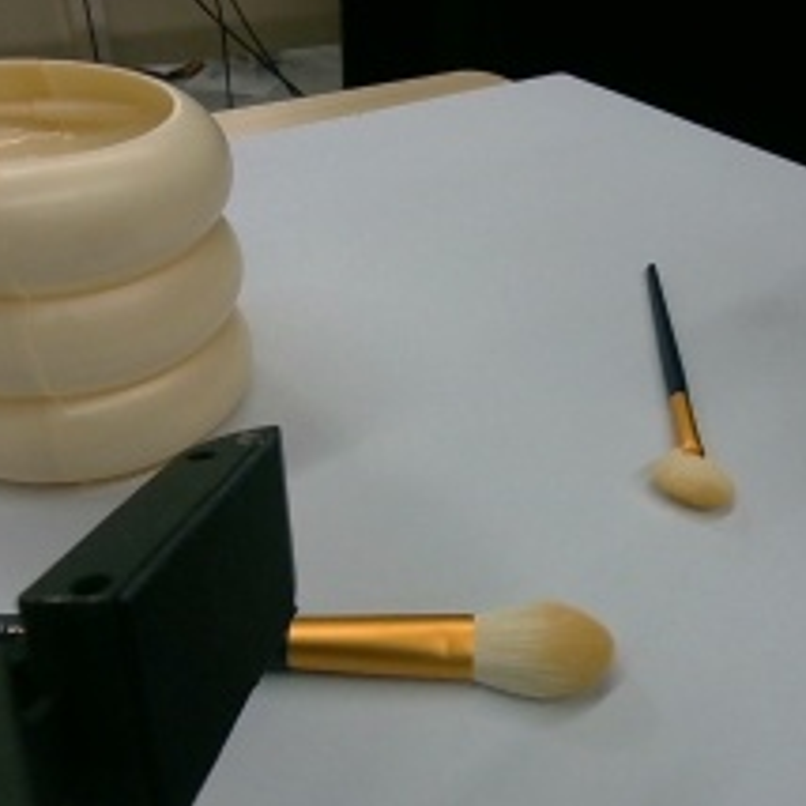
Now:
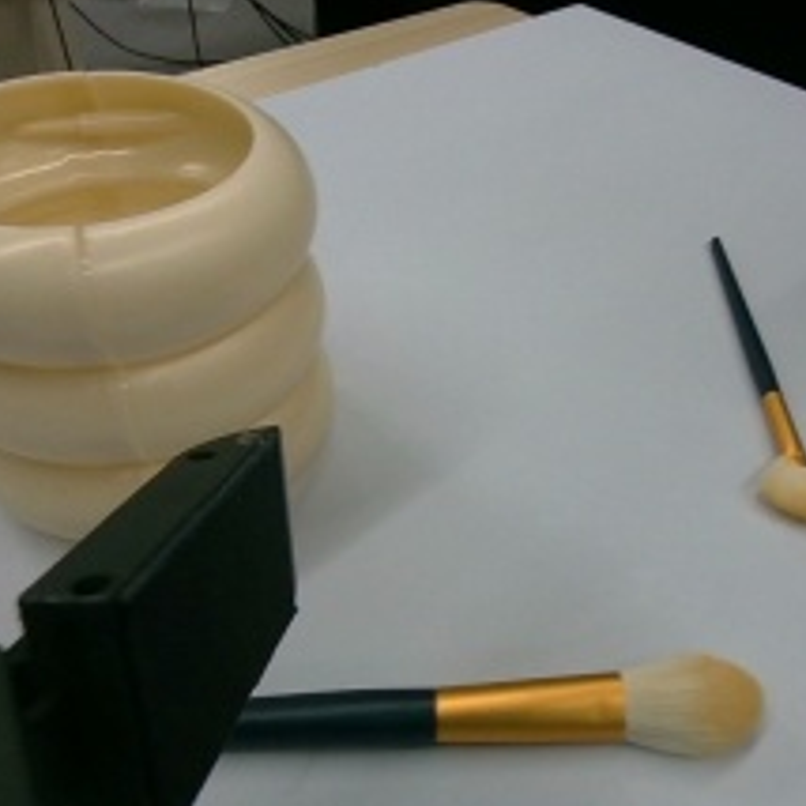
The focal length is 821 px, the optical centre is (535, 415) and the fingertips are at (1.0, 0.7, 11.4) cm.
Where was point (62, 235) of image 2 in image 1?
out of view
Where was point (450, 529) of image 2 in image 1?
[344, 491]
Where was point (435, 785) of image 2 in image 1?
[279, 708]
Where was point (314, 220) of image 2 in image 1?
[229, 187]
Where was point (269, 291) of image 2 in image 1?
[177, 245]
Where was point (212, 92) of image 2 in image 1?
[150, 81]
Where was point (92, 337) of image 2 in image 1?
out of view
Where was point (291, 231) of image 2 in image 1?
[202, 192]
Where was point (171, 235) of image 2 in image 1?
[79, 179]
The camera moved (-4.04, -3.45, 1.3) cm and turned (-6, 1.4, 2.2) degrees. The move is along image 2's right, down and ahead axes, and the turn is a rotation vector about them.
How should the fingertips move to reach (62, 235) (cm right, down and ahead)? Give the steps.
In image 1: out of view, so can't triangulate
Estimated depth ≈ 16.5 cm
Right of the camera = (x - centre x) · depth / focal length = (62 - 535) · 16.5 / 821 = -9.5 cm
Down from the camera = (y - centre y) · depth / focal length = (235 - 415) · 16.5 / 821 = -3.6 cm
From the fingertips = (right, down, depth) - fingertips = (-9.5, -3.6, 16.5) - (1.0, 0.7, 11.4) = (-10.5, -4.3, 5.1) cm
If I closed now, would that point be between the fingertips? no
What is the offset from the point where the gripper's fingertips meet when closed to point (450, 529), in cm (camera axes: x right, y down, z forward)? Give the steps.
In image 1: (344, 491)
Lens distortion: small
Without the rotation = (344, 491) rotated by (6, -1.4, -2.2) degrees = (325, 413)
Shift in x = 325 - 450 = -125 px
Pixels from centre = 325 - 535 = -210 px
Depth = (focal length · move right - pixels from centre · move ahead) / shift = (821 · (-4.04) - (-210) · 1.3) / (-125) = (-3316.84 - (-273)) / (-125) = -3043.84 / (-125) = 24.4 cm
Right of the camera = (x - centre x) · depth / focal length = (450 - 535) · 24.4 / 821 = -2.5 cm
Down from the camera = (y - centre y) · depth / focal length = (529 - 415) · 24.4 / 821 = 3.4 cm
From the fingertips = (right, down, depth) - fingertips = (-2.5, 3.4, 24.4) - (1.0, 0.7, 11.4) = (-3.5, 2.7, 13.0) cm
If I closed now, would that point be between the fingertips? no
